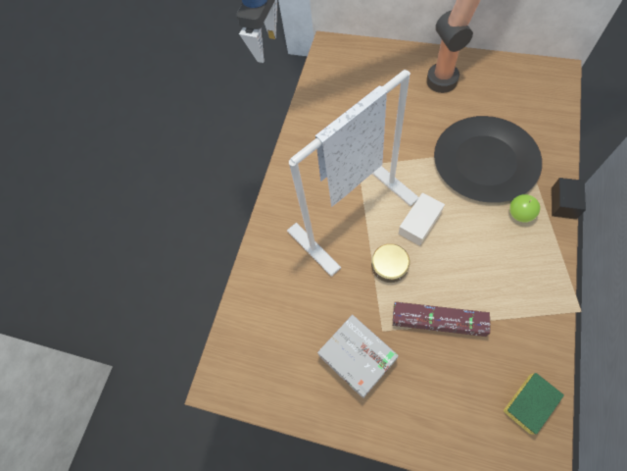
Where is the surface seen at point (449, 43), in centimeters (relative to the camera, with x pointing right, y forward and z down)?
(32.7, 105.3, -46.1)

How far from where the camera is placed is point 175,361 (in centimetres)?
157.6

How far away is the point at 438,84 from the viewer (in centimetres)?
118.3

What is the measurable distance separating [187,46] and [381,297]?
1866mm

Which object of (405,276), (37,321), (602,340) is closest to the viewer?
(405,276)

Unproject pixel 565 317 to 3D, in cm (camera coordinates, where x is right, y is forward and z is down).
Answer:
(53.6, 92.9, 17.4)

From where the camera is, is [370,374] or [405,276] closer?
[370,374]

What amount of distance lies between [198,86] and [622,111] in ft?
6.220

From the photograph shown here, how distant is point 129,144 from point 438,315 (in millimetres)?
1665

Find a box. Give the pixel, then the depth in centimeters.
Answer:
(358,355), 88.8 centimeters

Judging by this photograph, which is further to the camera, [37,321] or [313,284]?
[37,321]

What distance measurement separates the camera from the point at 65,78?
223.6 cm

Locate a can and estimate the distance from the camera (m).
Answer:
[390,263], 0.977 m

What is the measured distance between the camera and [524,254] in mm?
993

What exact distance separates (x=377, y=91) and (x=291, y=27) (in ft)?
4.804

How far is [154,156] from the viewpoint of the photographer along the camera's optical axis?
1.973 m

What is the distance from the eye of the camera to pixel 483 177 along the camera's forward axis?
1081 millimetres

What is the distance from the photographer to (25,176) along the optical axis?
1993 mm

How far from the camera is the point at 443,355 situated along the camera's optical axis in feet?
3.016

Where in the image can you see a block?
[568, 198]
